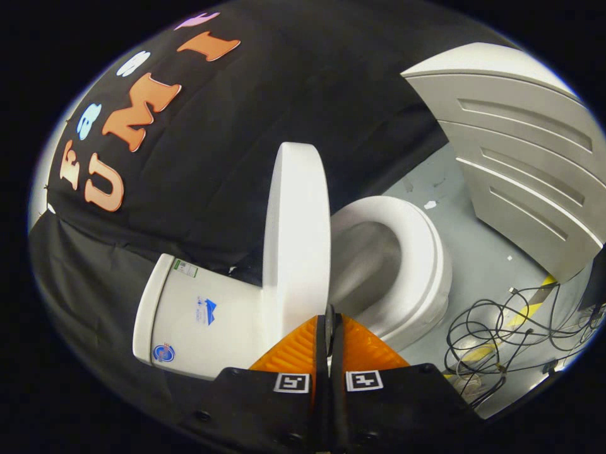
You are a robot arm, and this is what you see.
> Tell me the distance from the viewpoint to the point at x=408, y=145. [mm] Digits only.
888
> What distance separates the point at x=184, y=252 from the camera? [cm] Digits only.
119.0
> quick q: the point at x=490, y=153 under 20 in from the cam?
Yes
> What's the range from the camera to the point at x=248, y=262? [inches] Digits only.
53.3
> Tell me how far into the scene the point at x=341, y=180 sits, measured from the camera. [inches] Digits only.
39.6
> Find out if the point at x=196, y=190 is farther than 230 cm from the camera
No
